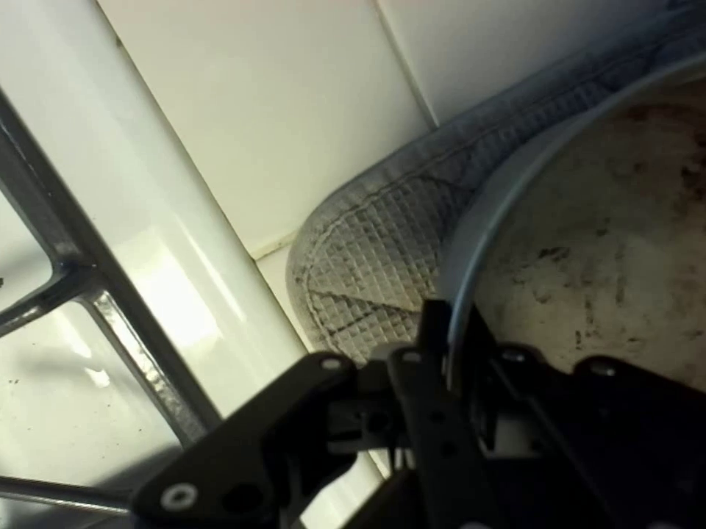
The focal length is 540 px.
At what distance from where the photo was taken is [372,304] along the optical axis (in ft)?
0.657

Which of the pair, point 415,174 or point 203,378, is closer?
point 415,174

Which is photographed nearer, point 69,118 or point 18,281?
point 69,118

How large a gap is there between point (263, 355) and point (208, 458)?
12.3 cm

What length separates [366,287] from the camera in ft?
0.650

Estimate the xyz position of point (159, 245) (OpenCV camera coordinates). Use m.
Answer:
(-0.072, -0.007, 0.200)

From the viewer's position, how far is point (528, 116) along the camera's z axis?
0.611 feet

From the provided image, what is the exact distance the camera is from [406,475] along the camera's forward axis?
9.1 cm

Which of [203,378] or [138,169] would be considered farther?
[203,378]

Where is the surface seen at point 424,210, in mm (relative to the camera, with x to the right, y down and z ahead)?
(25, -19, 192)

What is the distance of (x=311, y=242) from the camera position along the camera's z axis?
0.194 metres

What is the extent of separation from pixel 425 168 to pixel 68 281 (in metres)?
0.130

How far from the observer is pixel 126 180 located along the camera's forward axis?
0.192 m

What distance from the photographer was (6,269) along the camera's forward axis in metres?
0.225

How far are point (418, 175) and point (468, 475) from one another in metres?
0.127

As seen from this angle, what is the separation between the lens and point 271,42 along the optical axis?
182 millimetres

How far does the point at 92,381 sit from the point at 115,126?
0.398 ft
